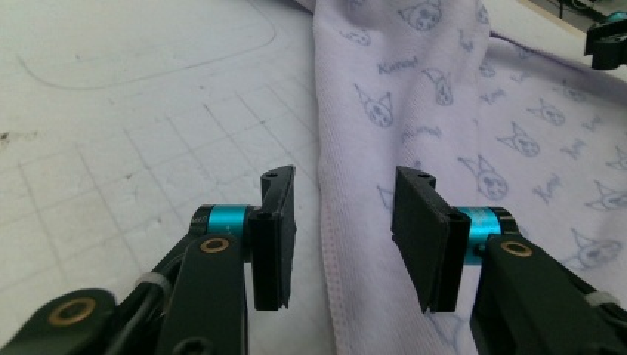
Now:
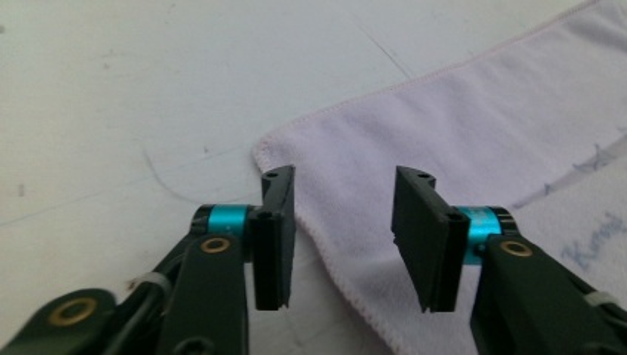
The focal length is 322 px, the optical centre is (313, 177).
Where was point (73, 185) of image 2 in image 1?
out of view
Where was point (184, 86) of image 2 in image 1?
[58, 15]
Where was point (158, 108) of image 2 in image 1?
[33, 29]
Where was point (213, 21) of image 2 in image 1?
out of view
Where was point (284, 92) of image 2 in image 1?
[153, 22]
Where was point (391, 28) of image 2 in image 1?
out of view
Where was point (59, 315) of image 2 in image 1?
on the gripper
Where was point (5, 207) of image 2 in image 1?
out of view
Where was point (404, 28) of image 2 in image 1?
out of view
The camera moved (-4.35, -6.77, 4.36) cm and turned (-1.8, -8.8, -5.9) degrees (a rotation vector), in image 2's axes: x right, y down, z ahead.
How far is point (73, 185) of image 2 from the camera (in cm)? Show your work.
Match in image 1: out of view, so can't triangulate
Depth by eye ≈ 11.9 cm
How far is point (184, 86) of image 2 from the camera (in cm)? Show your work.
Match in image 1: (58, 15)
Lens distortion: small
Without the rotation = (58, 15) rotated by (1.8, 8.8, 5.9) degrees = (143, -3)
Shift in y = -3 - 86 = -89 px
Pixels from centre = -3 - 177 = -180 px
Depth = (focal length × move down - pixels from centre × move ahead) / shift = (322 × (-6.77) - (-180) × 4.36) / (-89) = (-2179.94 - (-784.8)) / (-89) = -1395.14 / (-89) = 15.7 cm
